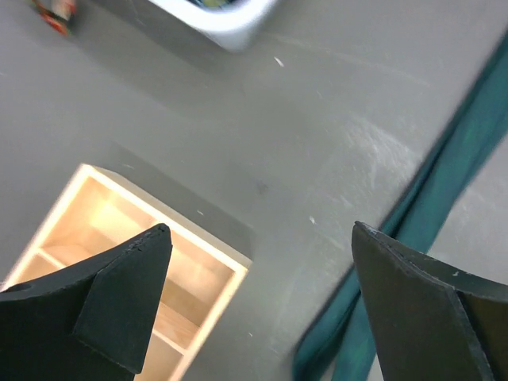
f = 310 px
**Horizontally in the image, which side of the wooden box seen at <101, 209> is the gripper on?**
right

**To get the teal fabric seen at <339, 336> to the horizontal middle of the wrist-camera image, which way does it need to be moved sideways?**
left

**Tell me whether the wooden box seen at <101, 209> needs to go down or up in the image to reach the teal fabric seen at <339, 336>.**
down

